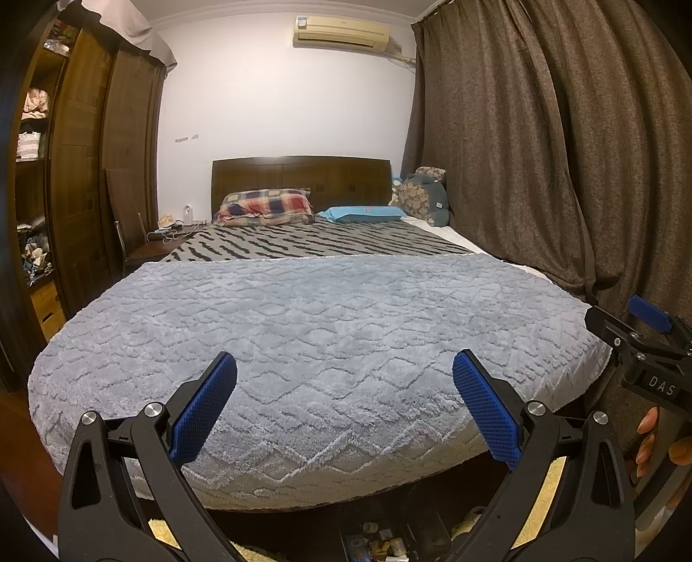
**Question:** How far does the camera sit from the chair at (129, 228)?
**Answer:** 1.29 m

**Question:** How far does the camera sit from the blue pillow at (361, 213)?
**Answer:** 1.78 m

**Question:** How far does the camera sit from the plaid pillow at (266, 207)?
**Answer:** 1.65 m

**Question:** How far does the camera sit from the grey fluffy blanket at (312, 329)?
**Answer:** 0.50 m

**Question:** How far does the camera sit from the wooden headboard at (302, 177)?
**Answer:** 1.99 m

**Question:** How far does the camera sit from the spot at (217, 207)?
**Answer:** 1.86 m

